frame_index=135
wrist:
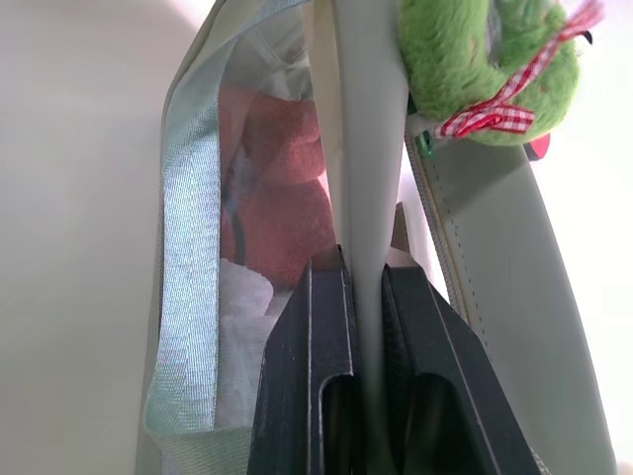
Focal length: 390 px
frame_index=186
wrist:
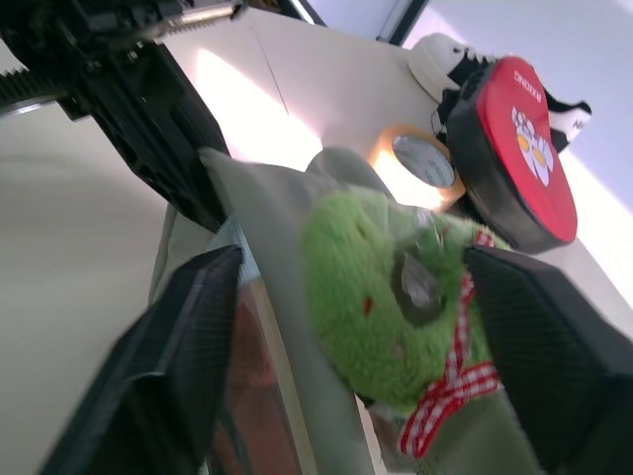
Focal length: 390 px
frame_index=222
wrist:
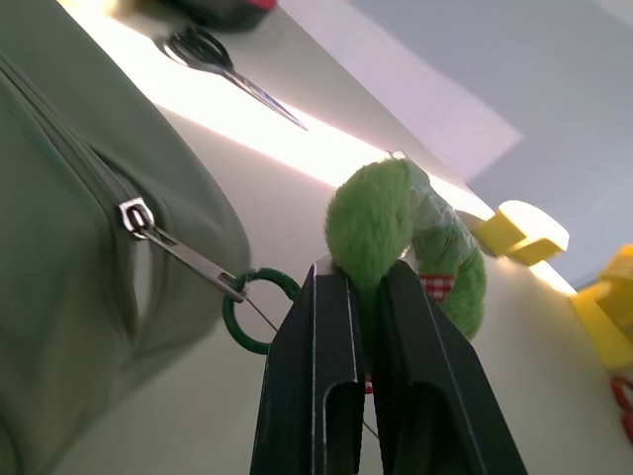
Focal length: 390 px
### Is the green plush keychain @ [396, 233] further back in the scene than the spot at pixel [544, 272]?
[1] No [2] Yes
[1]

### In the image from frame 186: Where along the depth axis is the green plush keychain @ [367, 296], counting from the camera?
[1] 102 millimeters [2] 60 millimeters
[1]

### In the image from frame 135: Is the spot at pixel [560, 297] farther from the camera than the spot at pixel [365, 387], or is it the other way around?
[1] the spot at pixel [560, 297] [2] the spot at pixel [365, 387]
[1]

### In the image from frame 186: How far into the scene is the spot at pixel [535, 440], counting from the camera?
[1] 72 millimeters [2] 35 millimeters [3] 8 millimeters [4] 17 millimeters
[1]

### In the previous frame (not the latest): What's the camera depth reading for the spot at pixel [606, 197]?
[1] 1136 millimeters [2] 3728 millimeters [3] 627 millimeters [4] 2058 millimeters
[3]

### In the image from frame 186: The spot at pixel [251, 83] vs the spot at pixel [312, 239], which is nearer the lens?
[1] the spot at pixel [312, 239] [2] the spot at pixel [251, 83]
[1]

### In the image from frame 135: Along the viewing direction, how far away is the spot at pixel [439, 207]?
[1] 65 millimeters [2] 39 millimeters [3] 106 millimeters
[3]

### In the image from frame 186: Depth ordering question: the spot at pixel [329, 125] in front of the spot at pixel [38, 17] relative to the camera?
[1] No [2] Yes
[1]

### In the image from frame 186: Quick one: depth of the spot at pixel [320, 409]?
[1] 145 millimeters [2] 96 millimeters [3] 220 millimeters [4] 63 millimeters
[2]

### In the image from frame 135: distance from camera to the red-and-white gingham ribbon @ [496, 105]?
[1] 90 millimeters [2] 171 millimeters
[1]

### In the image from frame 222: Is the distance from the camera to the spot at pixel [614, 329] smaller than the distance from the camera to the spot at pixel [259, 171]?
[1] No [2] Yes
[1]

